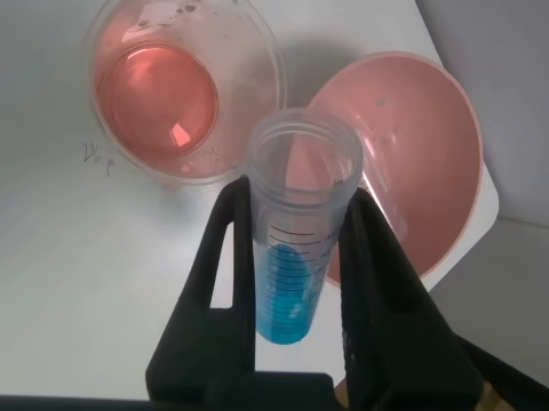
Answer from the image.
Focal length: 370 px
Q: Looking at this photo, is the tube at (x=293, y=268) or the surface at (x=408, y=317) farther from where the picture was taken? Tell me briefly.
A: Looks like the tube at (x=293, y=268).
Q: the depth at the surface at (x=33, y=364), in cm? No need to be exact. Tell me briefly.
A: 24 centimeters from the camera.
Q: Camera distance of the surface at (x=229, y=65), in cm? No need to be exact. Tell me briefly.
A: About 25 centimeters.
Q: What's the distance from my viewpoint to the surface at (x=224, y=95), in cm? No need to be exact. Tell me briefly.
A: Roughly 26 centimeters from the viewpoint.
Q: From the surface at (x=408, y=317), how far is the tube at (x=293, y=268), in cm? No need to be exact. Tell me briefly.
A: About 5 centimeters, straight-line.
